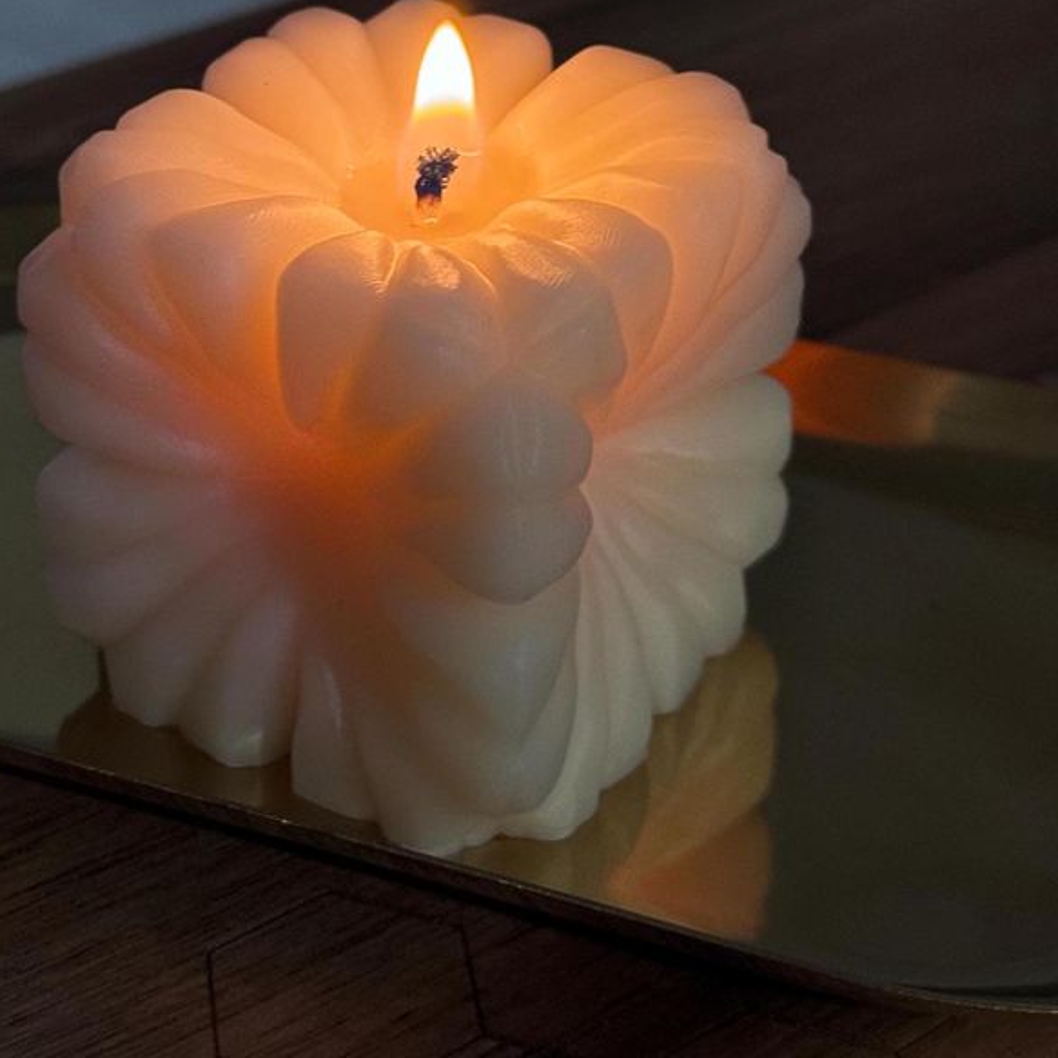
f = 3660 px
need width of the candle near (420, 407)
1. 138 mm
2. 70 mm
2.
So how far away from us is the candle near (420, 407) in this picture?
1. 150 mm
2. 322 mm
2.
